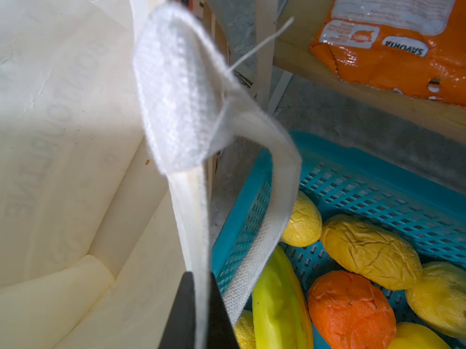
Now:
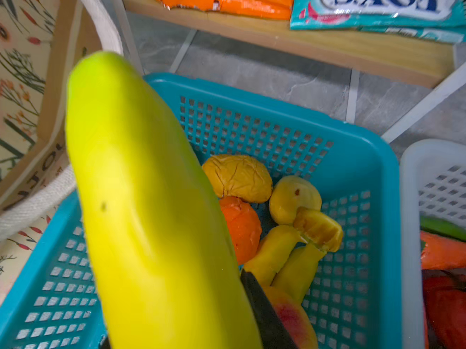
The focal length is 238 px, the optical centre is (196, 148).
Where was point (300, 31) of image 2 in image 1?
out of view
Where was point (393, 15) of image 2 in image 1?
out of view
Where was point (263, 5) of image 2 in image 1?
out of view
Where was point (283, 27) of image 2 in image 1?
out of view
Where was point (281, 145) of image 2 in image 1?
[452, 241]
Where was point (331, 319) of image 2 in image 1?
out of view
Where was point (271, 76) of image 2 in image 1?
hidden
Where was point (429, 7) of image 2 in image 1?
out of view
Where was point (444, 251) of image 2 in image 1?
out of view
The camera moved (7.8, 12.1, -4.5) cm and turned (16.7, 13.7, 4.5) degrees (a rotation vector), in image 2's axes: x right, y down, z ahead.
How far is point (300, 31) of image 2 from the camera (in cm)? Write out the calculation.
Same point in image 1: out of view, so can't triangulate
Depth by eye ≈ 19.7 cm
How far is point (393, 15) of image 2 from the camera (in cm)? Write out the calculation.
Same point in image 1: out of view, so can't triangulate
Depth by eye ≈ 17.7 cm
